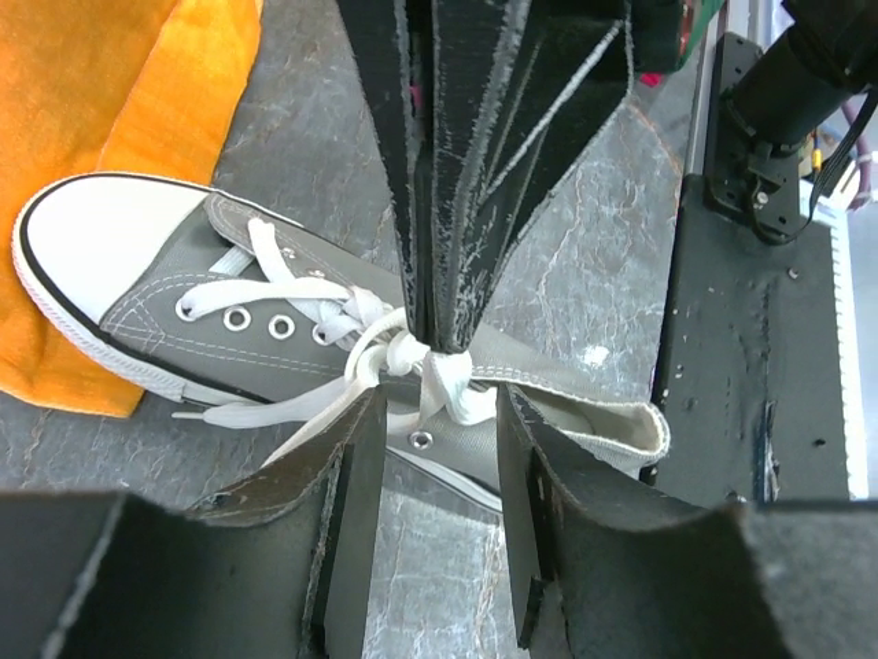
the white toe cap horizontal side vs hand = left
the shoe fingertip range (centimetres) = 10
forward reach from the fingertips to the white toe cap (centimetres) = 7
